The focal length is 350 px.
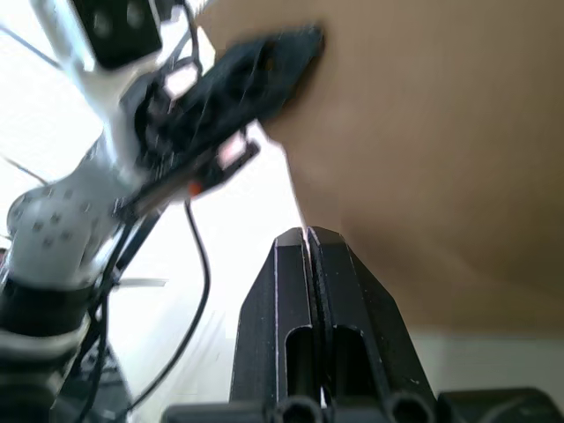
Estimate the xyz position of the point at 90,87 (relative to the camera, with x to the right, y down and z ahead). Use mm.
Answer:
(-82, -54, 151)

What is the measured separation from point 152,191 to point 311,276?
11.3 cm

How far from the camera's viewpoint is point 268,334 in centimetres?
6.1

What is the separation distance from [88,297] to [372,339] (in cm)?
23.4

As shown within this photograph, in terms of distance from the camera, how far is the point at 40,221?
0.660ft

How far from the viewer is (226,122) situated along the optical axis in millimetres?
142

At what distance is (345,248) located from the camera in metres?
0.08

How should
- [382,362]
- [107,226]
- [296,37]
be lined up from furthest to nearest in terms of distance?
[107,226] → [296,37] → [382,362]

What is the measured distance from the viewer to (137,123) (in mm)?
157

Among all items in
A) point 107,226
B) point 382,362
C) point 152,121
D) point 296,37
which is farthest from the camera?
point 107,226

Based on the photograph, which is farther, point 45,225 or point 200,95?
point 45,225

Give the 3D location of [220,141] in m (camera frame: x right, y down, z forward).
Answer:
(-0.024, -0.030, 0.146)

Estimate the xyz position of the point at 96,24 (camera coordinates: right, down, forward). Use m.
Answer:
(-0.071, -0.074, 0.136)

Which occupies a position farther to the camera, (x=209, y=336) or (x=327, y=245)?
(x=209, y=336)

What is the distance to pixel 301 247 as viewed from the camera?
8.1cm

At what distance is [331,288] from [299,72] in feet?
0.26

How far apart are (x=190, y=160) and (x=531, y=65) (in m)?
0.12

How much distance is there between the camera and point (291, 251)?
0.257ft

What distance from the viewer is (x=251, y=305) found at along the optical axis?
68 millimetres

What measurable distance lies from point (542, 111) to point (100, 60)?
0.16 metres

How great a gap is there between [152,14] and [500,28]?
133 millimetres

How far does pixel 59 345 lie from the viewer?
23.1cm

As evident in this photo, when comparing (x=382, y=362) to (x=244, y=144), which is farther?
(x=244, y=144)
